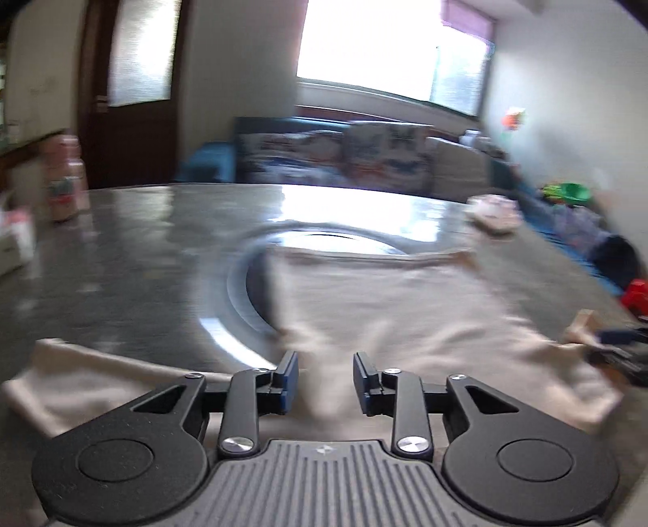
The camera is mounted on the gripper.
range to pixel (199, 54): 1.4 m
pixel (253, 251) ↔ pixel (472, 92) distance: 3.5 m
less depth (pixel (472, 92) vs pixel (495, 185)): pixel (495, 185)
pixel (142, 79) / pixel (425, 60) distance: 2.6 m
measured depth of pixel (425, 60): 2.3 m
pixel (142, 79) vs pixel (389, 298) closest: pixel (389, 298)
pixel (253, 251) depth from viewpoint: 0.4 m
